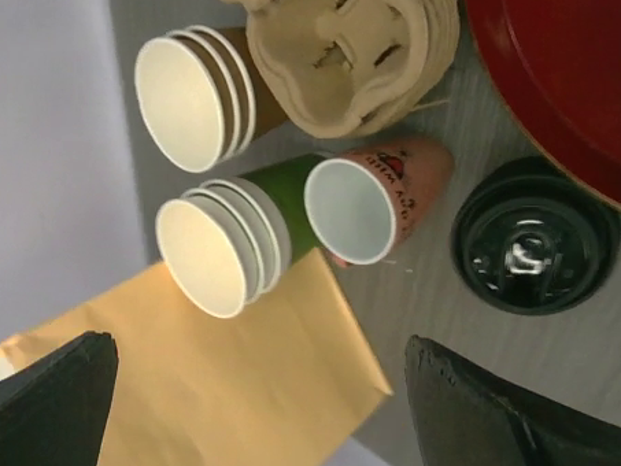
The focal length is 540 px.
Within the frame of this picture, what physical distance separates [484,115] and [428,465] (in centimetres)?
26.5

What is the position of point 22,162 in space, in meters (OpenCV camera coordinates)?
(-0.322, -0.079, 0.585)

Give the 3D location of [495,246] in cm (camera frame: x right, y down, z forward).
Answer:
(10.6, 0.8, 31.7)

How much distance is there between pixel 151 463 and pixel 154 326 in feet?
0.308

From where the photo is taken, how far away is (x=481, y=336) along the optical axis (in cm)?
41.3

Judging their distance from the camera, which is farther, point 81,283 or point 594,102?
point 81,283

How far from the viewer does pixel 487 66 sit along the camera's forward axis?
30.4 cm

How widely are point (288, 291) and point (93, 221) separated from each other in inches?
14.00

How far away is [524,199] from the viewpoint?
0.984 feet

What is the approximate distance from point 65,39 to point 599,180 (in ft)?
1.743

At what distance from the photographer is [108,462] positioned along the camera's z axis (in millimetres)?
330

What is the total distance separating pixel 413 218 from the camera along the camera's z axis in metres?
0.322

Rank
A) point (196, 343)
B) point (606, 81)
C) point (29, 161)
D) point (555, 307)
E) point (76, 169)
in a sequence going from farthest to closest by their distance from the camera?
point (76, 169) → point (29, 161) → point (196, 343) → point (555, 307) → point (606, 81)

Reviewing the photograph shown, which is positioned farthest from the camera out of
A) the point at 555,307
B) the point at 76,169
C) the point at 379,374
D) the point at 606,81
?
the point at 76,169

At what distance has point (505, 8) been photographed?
1.013ft

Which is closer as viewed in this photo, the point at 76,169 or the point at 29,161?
the point at 29,161

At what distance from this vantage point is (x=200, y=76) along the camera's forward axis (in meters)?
0.331

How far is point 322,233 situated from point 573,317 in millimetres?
172

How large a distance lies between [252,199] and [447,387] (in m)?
0.255

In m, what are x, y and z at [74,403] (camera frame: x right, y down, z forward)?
(-0.050, 0.036, 0.109)

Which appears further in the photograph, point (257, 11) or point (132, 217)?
point (132, 217)

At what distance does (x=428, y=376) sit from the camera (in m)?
0.126

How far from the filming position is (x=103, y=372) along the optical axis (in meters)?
0.130
